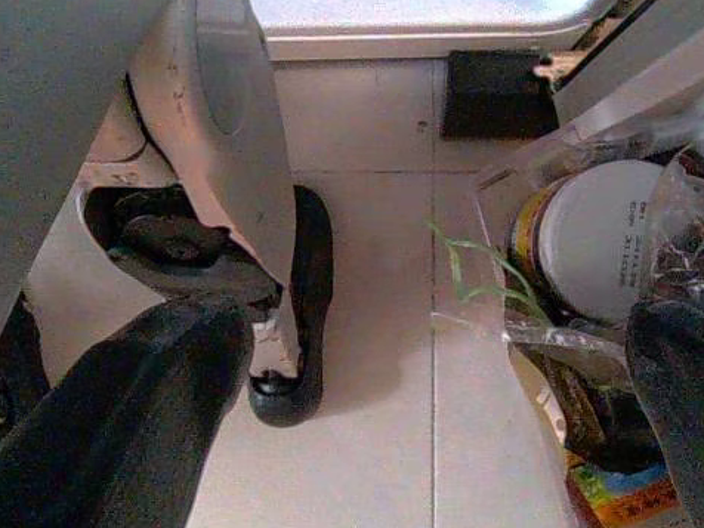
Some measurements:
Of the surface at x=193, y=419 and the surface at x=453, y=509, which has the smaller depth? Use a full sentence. The surface at x=193, y=419 and the surface at x=453, y=509 differ in depth, and the closer of them is the surface at x=193, y=419.
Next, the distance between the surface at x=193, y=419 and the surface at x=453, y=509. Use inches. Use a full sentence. Measured in 3D, the distance from the surface at x=193, y=419 to the surface at x=453, y=509 is 20.2 inches.
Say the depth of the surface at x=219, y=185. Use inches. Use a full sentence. The surface at x=219, y=185 lies at roughly 8.5 inches from the camera.
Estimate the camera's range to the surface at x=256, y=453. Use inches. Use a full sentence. The surface at x=256, y=453 lies at roughly 21.8 inches from the camera.
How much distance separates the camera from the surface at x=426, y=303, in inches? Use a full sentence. The image puts the surface at x=426, y=303 at a depth of 21.6 inches.
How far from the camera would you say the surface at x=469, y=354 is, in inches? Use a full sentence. The surface at x=469, y=354 appears at a camera distance of 21.5 inches.
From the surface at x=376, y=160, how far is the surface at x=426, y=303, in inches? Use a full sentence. distance from the surface at x=376, y=160 to the surface at x=426, y=303 is roughly 5.5 inches
